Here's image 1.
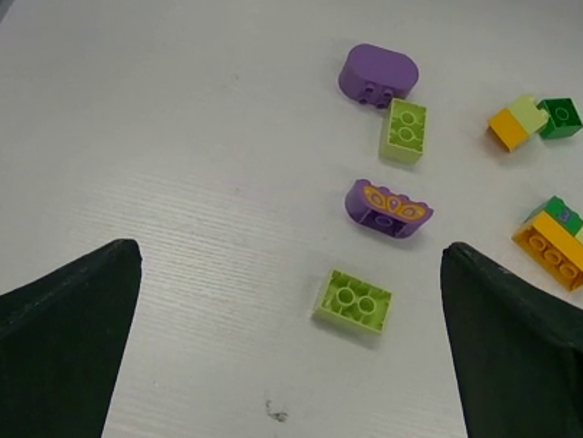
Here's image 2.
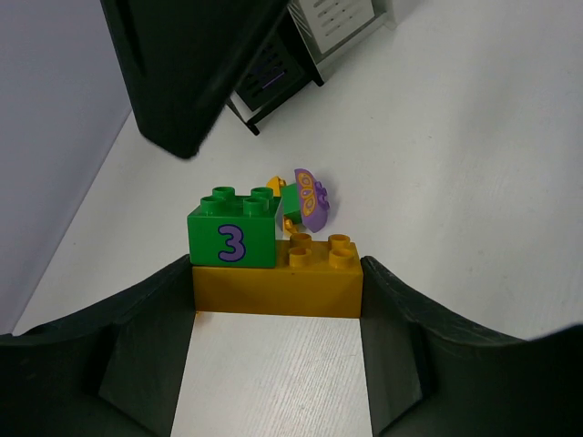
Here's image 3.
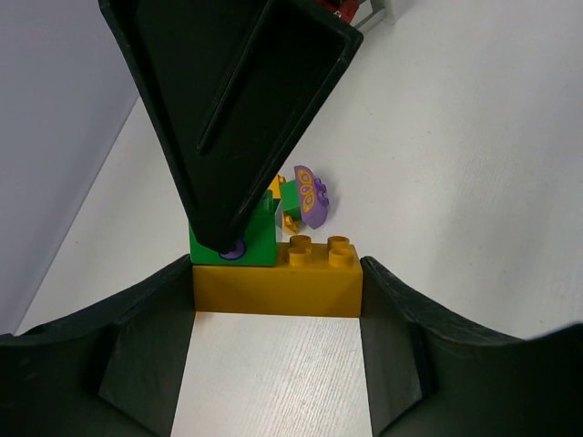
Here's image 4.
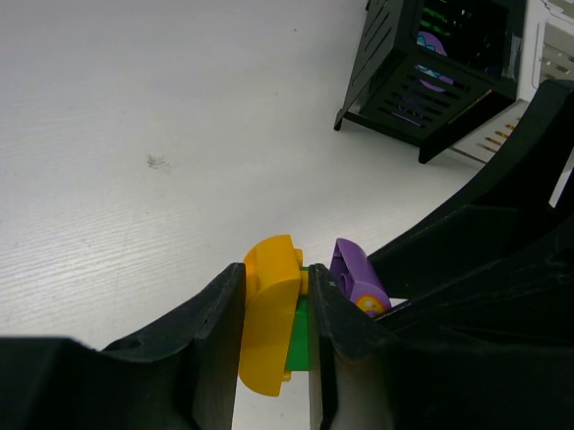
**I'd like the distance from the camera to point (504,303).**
roughly 11.4 centimeters

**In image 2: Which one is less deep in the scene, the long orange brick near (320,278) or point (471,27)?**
the long orange brick near (320,278)

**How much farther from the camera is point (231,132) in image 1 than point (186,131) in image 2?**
37.7 centimeters

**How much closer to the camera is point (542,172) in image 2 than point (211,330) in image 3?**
8.5 centimeters

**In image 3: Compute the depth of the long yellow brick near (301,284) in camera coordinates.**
roughly 12.8 centimeters

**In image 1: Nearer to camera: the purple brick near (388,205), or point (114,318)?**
point (114,318)

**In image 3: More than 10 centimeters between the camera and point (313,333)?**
yes

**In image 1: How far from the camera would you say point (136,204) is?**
roughly 41.2 centimeters

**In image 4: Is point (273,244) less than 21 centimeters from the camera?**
yes

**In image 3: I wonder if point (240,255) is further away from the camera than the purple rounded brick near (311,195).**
no

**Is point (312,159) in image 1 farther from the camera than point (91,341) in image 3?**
yes

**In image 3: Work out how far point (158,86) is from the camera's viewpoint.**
roughly 9.6 centimeters

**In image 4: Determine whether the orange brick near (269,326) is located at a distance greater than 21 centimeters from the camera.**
no

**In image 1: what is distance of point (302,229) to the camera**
roughly 42.9 centimeters

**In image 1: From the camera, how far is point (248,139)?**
roughly 45.0 centimeters

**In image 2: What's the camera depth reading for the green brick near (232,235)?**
roughly 12.4 centimeters

